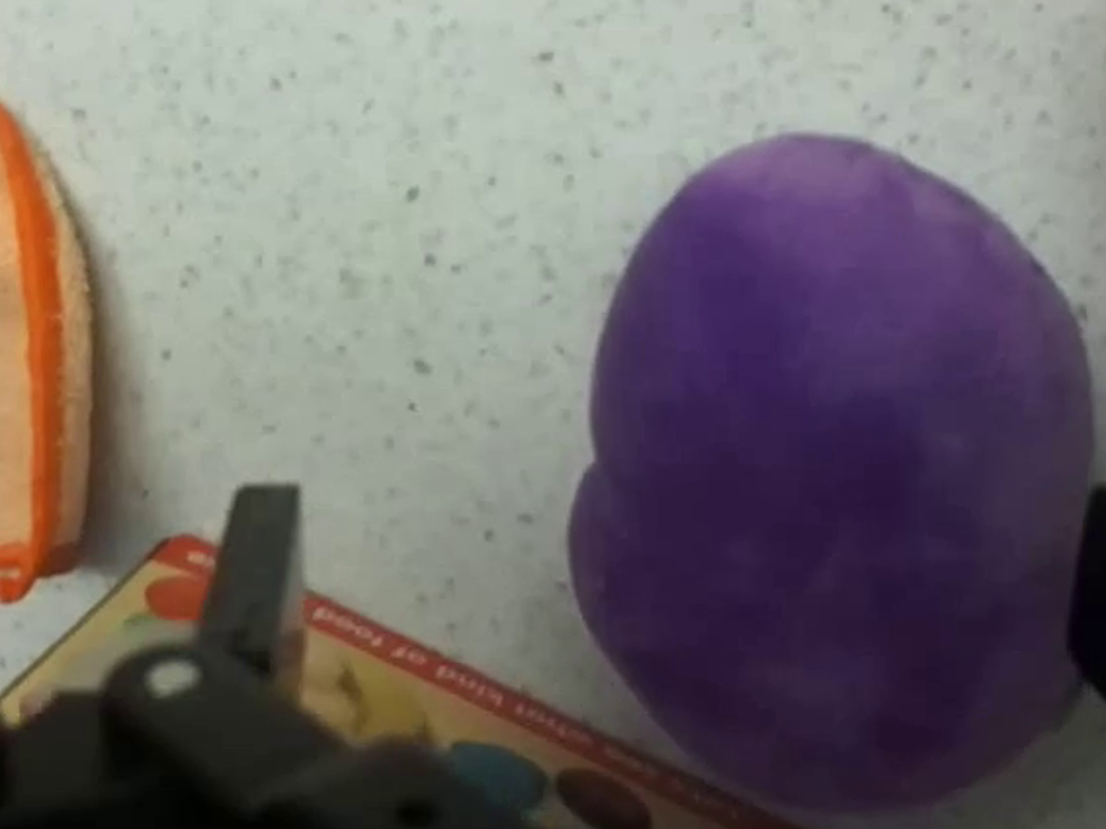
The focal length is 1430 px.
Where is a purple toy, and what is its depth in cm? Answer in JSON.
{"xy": [833, 493], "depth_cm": 17.0}
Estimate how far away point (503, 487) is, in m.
0.235
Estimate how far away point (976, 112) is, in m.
0.200
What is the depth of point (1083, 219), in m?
0.200
